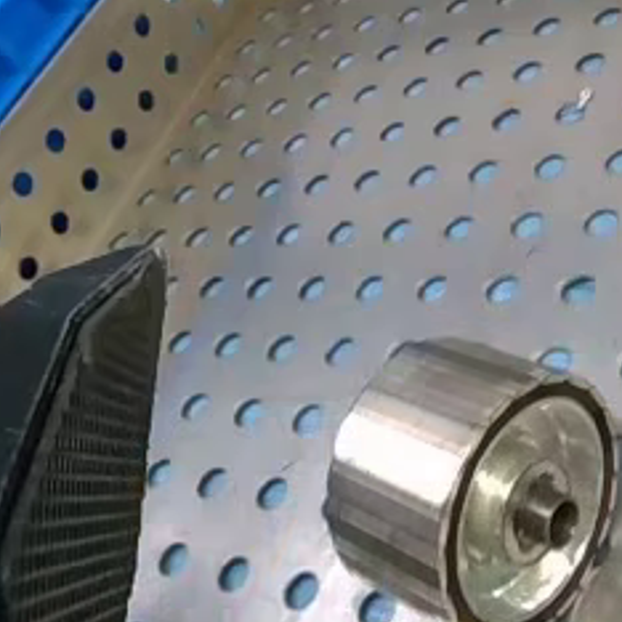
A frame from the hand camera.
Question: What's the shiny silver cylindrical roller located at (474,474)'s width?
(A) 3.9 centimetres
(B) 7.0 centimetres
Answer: A

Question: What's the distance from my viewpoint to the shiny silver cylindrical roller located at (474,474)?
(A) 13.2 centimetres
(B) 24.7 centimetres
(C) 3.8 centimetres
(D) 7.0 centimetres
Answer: A

